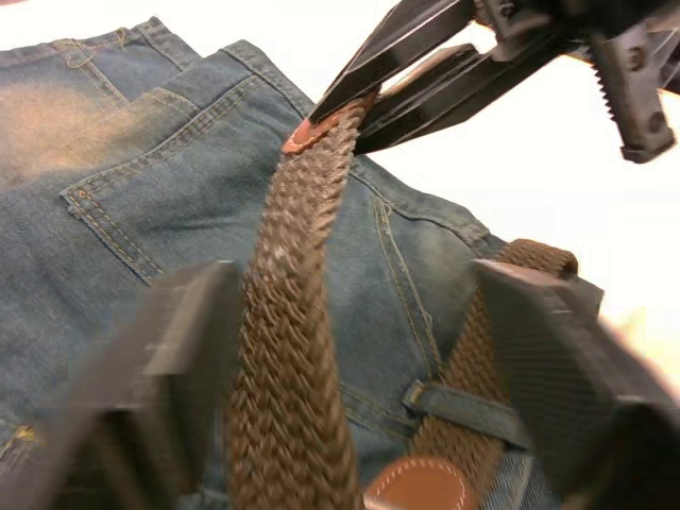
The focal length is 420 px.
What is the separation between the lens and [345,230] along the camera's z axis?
10.17 inches

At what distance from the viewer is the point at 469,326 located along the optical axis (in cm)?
19.5

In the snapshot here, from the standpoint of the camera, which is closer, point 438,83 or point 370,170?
point 438,83

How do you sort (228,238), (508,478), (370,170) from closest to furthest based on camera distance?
(508,478), (228,238), (370,170)

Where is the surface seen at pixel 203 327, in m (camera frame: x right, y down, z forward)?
(-0.021, 0.012, 0.066)

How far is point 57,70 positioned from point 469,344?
34.8 cm

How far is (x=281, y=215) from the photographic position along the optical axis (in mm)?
106

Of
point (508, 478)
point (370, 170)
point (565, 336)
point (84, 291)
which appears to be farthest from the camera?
point (370, 170)

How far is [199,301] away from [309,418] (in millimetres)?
30

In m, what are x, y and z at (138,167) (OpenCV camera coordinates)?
(-0.112, -0.048, 0.236)

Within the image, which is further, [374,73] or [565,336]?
[374,73]

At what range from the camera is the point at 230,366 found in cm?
8.3

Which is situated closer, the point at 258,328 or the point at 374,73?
the point at 258,328

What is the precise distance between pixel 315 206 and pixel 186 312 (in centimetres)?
4.5

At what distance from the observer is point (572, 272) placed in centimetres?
22.5

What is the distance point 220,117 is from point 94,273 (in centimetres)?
12.6

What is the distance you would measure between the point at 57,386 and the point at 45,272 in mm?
55

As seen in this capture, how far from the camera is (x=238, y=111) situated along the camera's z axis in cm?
27.4

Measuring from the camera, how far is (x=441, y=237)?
25.9 cm

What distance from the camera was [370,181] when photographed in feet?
0.948

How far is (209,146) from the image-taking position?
254 mm

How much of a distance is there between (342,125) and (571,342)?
3.13 inches

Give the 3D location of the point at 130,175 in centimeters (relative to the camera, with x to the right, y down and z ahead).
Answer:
(-11.4, -4.2, 23.0)
